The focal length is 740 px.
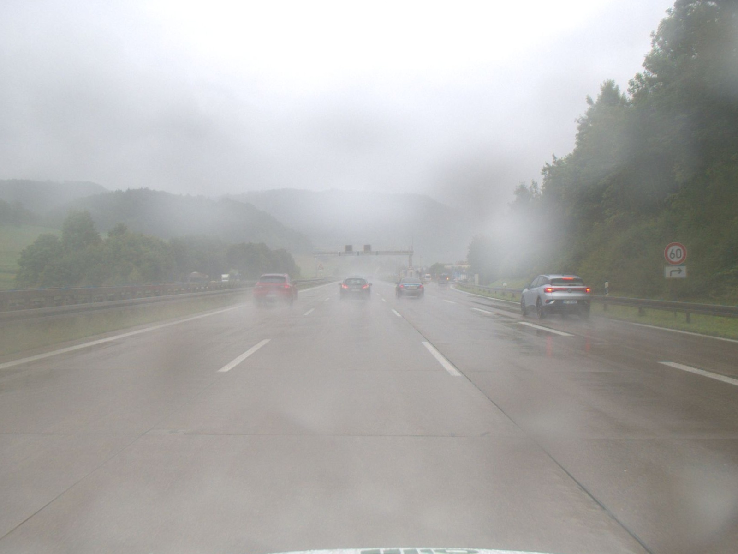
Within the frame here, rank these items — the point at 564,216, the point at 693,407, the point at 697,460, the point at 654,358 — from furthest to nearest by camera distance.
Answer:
the point at 564,216
the point at 654,358
the point at 693,407
the point at 697,460

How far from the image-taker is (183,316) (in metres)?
28.3

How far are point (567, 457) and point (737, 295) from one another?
26695 mm

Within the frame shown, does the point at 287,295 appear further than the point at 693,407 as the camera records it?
Yes

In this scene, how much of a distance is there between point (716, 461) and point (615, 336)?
66.8ft

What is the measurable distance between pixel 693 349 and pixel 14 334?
19.6 meters

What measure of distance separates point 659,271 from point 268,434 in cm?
2115

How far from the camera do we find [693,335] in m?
25.0

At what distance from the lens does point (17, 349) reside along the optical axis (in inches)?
595

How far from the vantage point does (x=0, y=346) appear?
14492mm

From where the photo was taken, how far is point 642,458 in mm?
6404

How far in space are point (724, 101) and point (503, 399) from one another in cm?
4189

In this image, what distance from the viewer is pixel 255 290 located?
1383 inches

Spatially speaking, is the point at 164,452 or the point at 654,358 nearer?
the point at 164,452

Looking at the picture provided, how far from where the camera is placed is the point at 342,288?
41494 millimetres

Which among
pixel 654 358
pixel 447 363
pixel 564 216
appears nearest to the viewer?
pixel 447 363

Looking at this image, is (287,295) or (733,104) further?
(733,104)

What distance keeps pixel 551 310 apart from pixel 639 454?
791 inches

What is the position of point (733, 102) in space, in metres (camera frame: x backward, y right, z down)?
(-40.15, 19.81, -9.06)

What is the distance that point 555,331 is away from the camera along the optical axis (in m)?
21.7

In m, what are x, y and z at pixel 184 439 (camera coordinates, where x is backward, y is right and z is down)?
(-7.07, -1.74, 1.46)

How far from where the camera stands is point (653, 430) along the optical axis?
758 centimetres

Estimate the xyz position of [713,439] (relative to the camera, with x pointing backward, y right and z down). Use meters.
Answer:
(-7.31, 3.40, 1.53)
